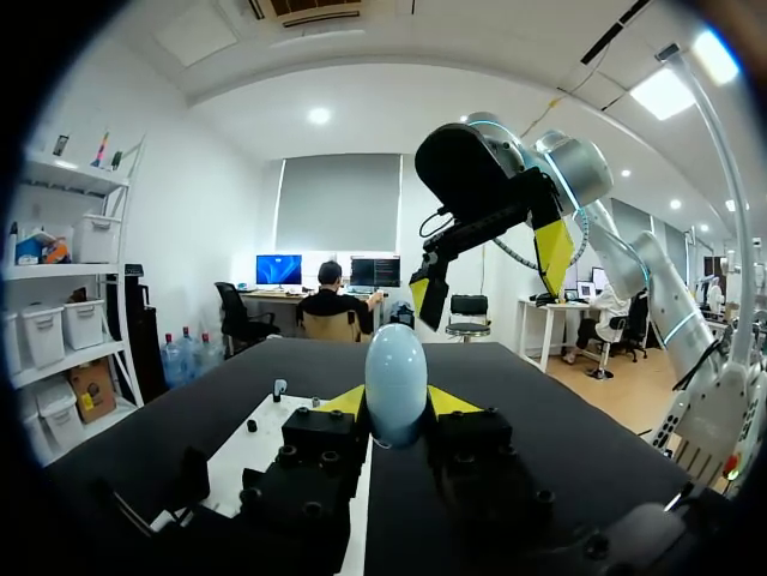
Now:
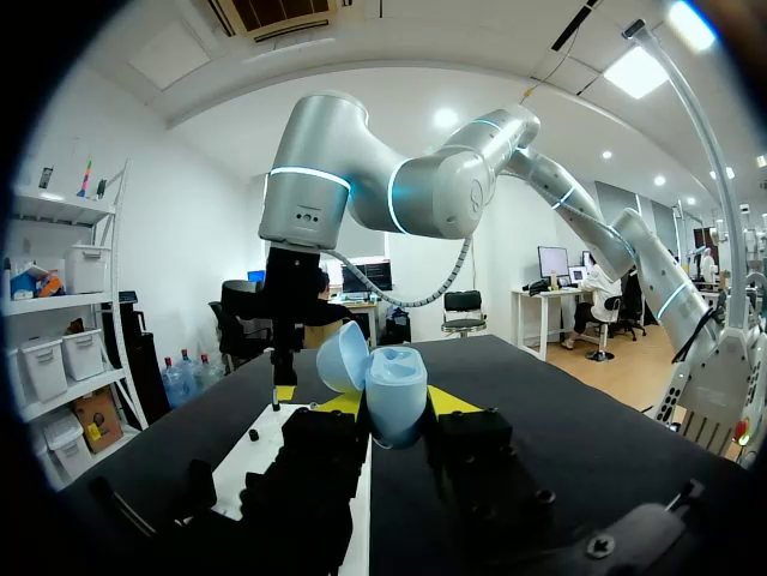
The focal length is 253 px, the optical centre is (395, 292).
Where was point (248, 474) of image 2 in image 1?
[245, 470]
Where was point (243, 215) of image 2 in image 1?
[258, 198]
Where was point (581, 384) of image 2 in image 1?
[581, 399]
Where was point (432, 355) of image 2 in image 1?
[433, 357]
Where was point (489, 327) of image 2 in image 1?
[493, 333]
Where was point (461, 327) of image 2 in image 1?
[465, 330]
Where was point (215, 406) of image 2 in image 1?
[213, 390]
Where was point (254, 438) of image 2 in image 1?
[252, 429]
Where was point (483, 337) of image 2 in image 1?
[486, 344]
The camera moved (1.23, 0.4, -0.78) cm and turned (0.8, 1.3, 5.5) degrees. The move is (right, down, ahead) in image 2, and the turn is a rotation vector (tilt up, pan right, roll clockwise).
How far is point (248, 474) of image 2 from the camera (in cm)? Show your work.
In image 1: (245, 470)
Lens distortion: too large to triangulate
Depth ≈ 12.9 cm
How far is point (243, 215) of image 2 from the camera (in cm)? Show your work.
In image 1: (258, 198)
Lens distortion: too large to triangulate
Depth ≈ 275.5 cm
